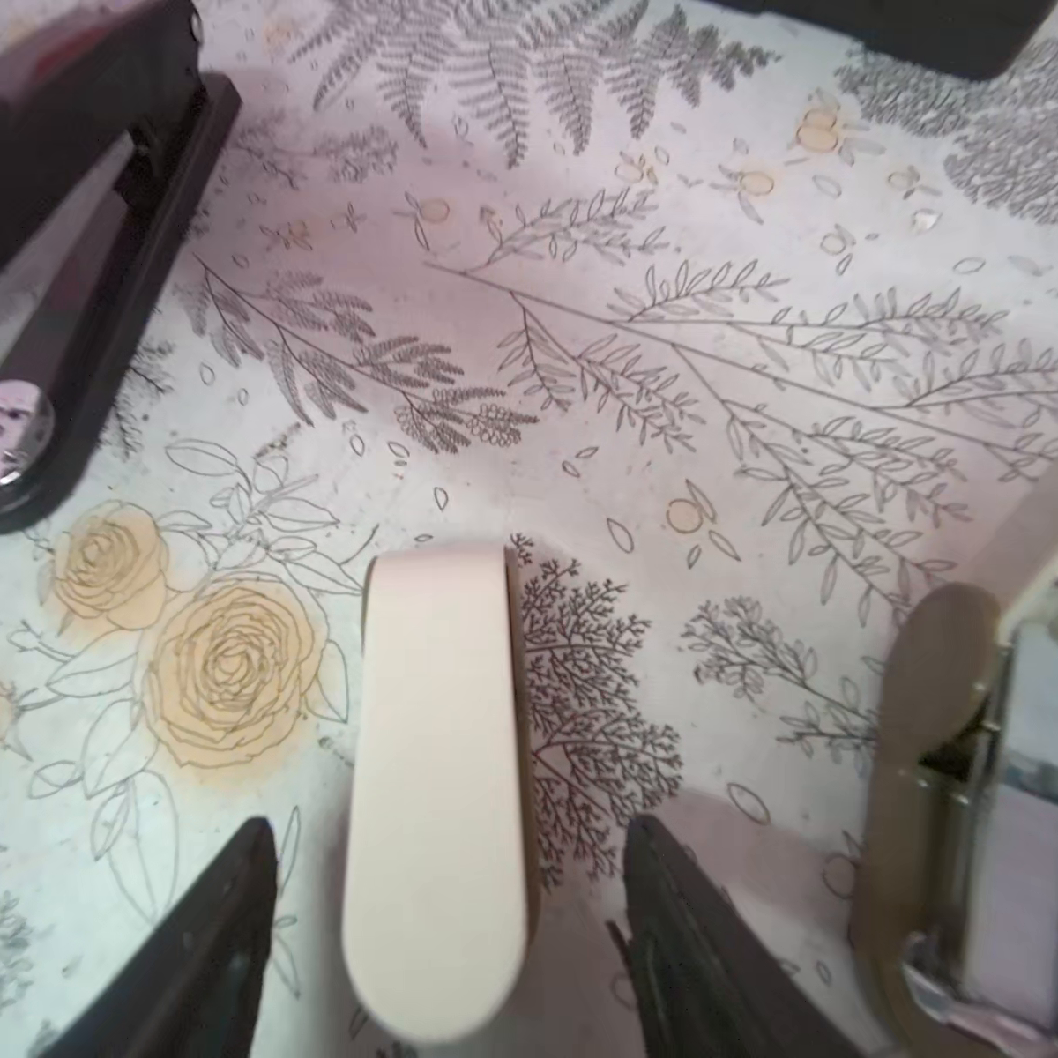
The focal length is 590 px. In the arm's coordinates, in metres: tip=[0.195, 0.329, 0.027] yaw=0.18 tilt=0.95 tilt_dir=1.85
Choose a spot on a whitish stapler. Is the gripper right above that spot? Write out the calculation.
Whitish stapler: at (1039, 714)
Where the gripper would land: (443, 852)
Offset right in the image ≈ 0.088 m
Offset up in the image ≈ 0.016 m
Image right, in the arm's axes = (cos(yaw), sin(yaw)) = (cos(0.18), sin(0.18)) = (0.984, 0.179)
Image up, in the arm's axes = (-sin(yaw), cos(yaw)) = (-0.179, 0.984)
Move = offset right × image right + offset up × image up = 0.088 × (0.984, 0.179) + 0.016 × (-0.179, 0.984) = (0.084, 0.031) m
Target = tip + move = (0.195, 0.329) + (0.084, 0.031) = (0.279, 0.360) m
Length of the move = √(0.084² + 0.031²) = 0.090 m
Lined up (within 0.02 m)? 0.090 ≥ 0.02, so no
